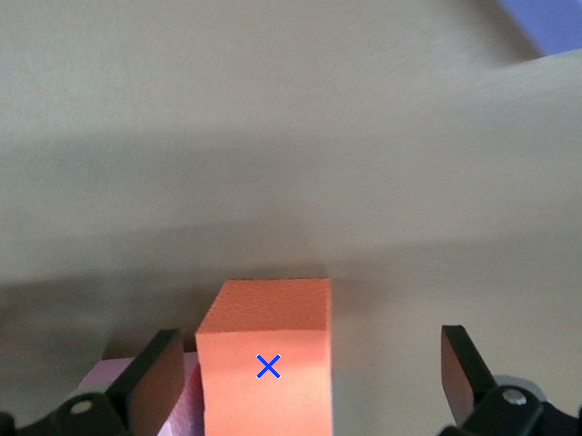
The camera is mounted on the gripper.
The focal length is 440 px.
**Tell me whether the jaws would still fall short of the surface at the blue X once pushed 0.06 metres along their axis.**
nope

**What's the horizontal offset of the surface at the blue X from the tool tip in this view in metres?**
left by 0.022

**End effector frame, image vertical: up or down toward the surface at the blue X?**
down

